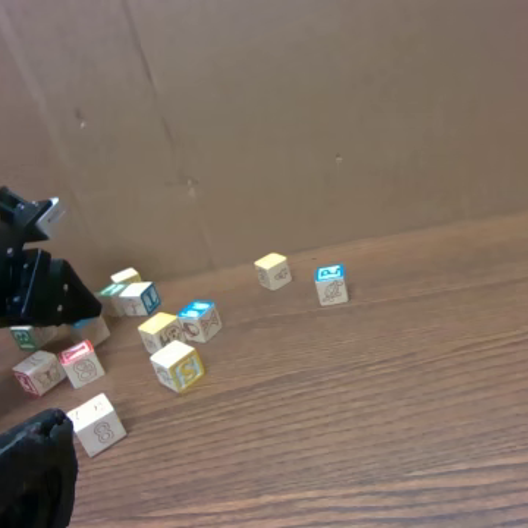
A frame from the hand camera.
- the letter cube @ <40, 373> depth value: 45 cm
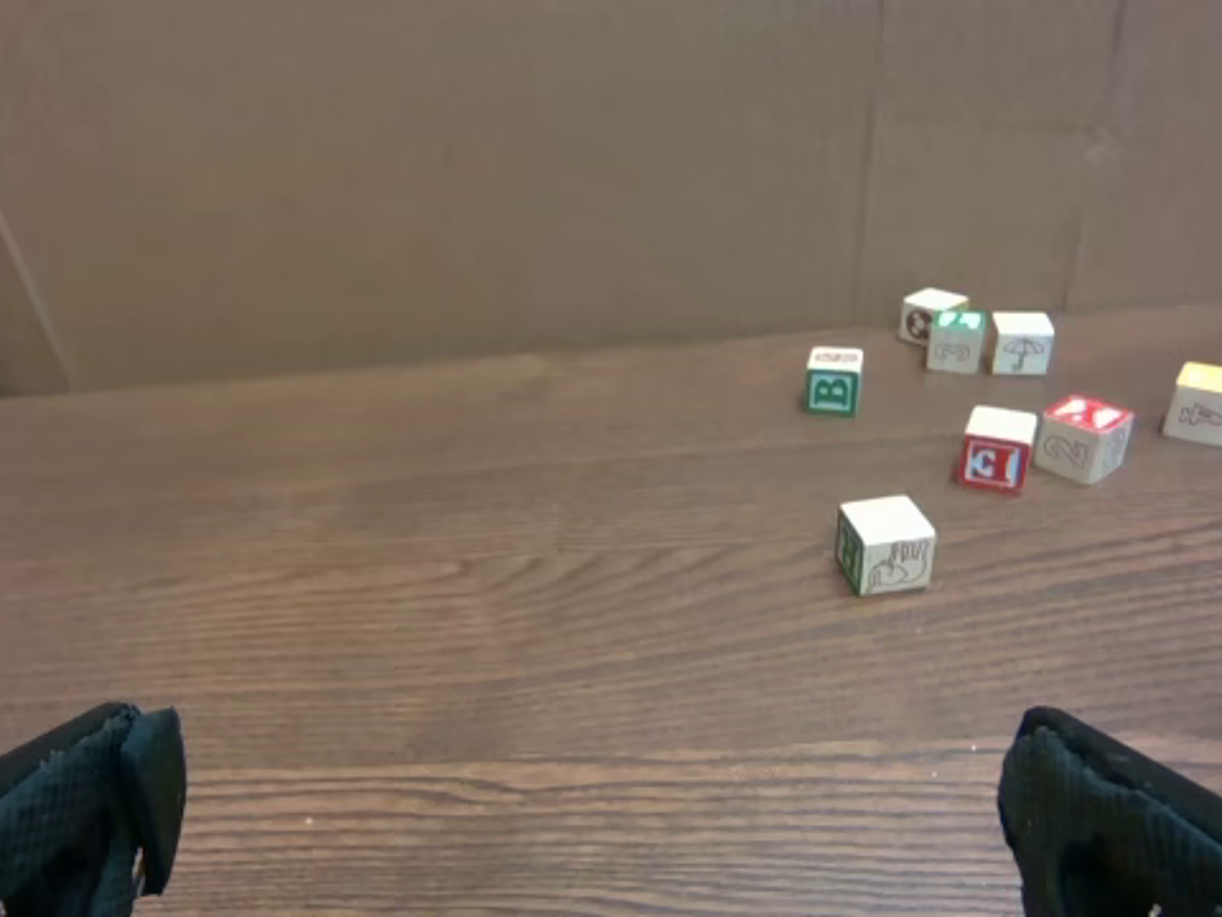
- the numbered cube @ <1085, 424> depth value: 40 cm
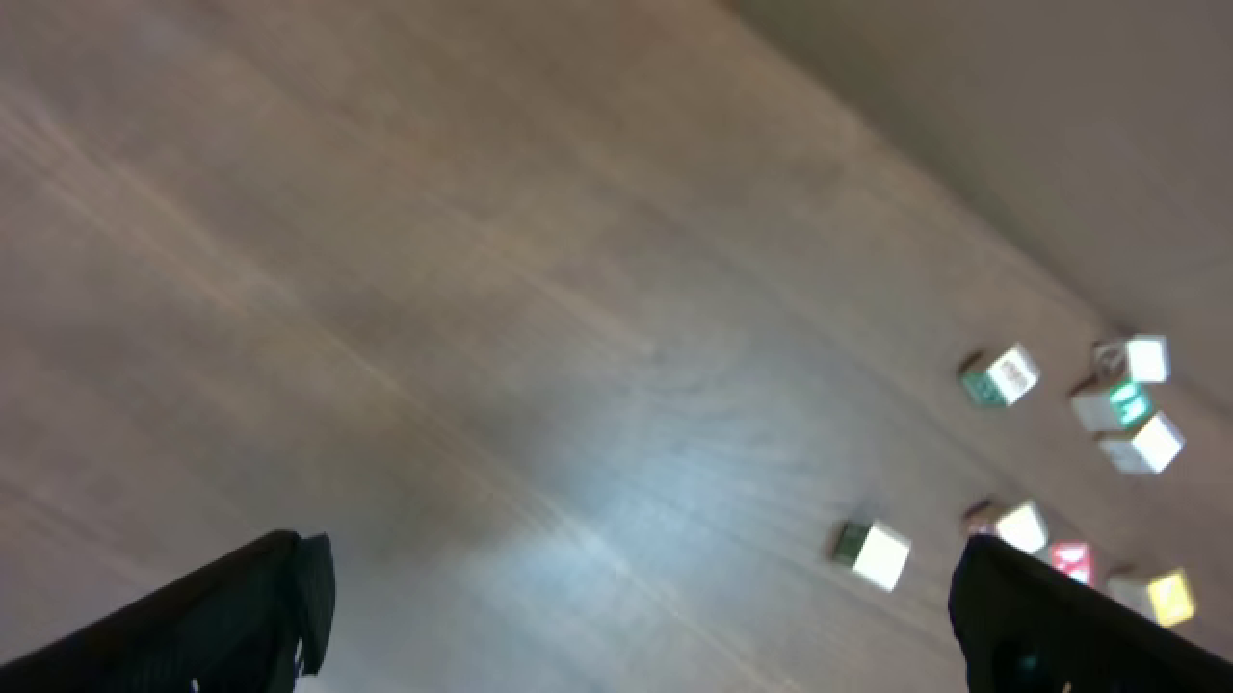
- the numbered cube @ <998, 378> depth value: 44 cm
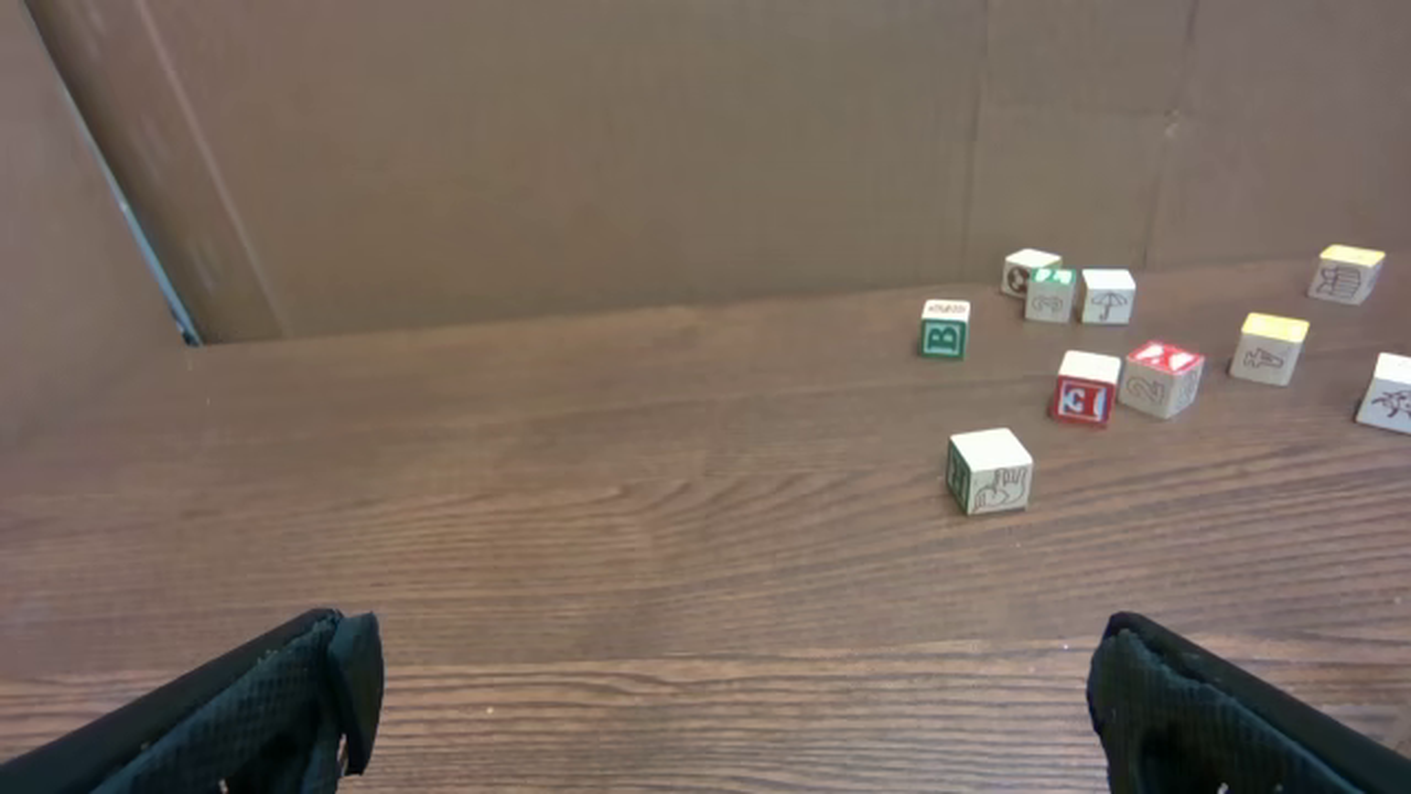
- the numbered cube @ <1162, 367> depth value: 39 cm
